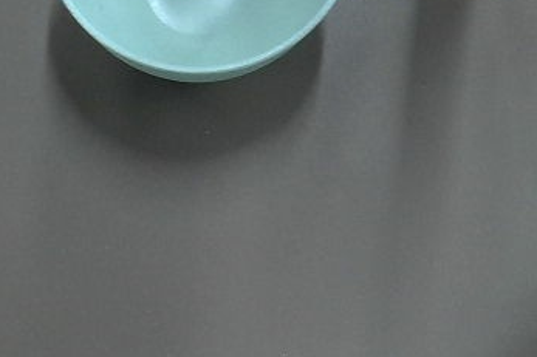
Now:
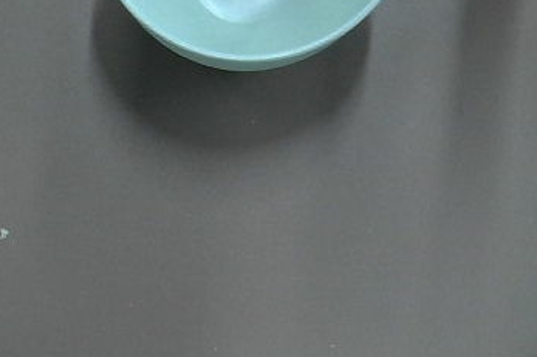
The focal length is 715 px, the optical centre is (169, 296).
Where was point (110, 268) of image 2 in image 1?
[64, 276]
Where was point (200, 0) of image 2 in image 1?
[153, 12]
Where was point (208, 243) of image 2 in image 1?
[161, 252]
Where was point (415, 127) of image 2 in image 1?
[366, 138]
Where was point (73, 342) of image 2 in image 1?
[27, 349]
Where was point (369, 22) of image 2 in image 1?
[320, 35]
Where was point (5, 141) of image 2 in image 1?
out of view
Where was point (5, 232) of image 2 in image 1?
out of view
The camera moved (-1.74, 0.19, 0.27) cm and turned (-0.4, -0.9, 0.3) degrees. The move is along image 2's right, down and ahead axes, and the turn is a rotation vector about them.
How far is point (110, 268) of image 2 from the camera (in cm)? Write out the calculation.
In image 1: (64, 276)
Lens distortion: small
Corrected for the turn = (64, 276) rotated by (0.4, 0.9, -0.3) degrees = (75, 272)
Parallax in x = 75 - 110 = -35 px
Pixels from centre = 75 - 169 = -94 px
Depth = (focal length * move right - pixels from centre * move ahead) / parallax = (715 * (-1.74) - (-94) * 0.27) / (-35) = (-1244.1 - (-25.38)) / (-35) = -1218.72 / (-35) = 34.8 cm
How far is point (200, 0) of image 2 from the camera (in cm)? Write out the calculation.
In image 1: (153, 12)
Lens distortion: small
Corrected for the turn = (153, 12) rotated by (0.4, 0.9, -0.3) degrees = (163, 6)
Parallax in x = 163 - 200 = -37 px
Pixels from centre = 163 - 169 = -6 px
Depth = (focal length * move right - pixels from centre * move ahead) / parallax = (715 * (-1.74) - (-6) * 0.27) / (-37) = (-1244.1 - (-1.62)) / (-37) = -1242.48 / (-37) = 33.6 cm
